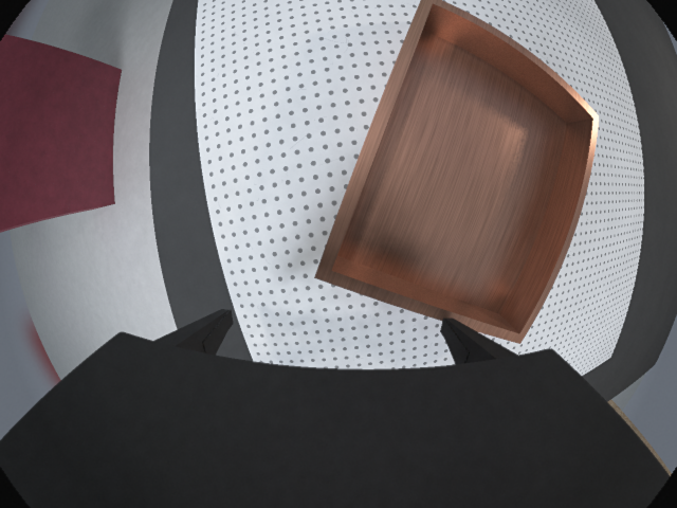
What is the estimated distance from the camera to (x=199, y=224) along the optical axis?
5.69 inches

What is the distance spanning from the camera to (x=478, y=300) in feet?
0.478

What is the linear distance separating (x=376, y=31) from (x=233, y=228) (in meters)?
0.153

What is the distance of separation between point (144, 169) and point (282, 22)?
4.085 feet

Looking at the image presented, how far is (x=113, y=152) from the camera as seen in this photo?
883 millimetres

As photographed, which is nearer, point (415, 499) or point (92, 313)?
point (415, 499)

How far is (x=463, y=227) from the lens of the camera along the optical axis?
0.134 m

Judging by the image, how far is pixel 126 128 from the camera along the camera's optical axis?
84.9cm

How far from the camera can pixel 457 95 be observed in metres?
0.113

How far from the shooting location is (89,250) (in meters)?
1.044

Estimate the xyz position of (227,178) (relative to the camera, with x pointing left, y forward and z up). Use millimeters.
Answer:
(67, 136, 46)

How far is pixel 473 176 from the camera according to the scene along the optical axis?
12.6 centimetres

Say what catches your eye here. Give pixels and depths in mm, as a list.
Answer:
- tray (464, 179): 127 mm

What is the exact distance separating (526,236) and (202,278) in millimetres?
223

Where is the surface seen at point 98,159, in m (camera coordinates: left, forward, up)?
(1.236, 0.786, 0.488)

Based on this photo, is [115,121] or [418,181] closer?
[418,181]

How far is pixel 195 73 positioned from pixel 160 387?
18.0 centimetres

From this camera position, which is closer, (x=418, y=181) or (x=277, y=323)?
(x=418, y=181)
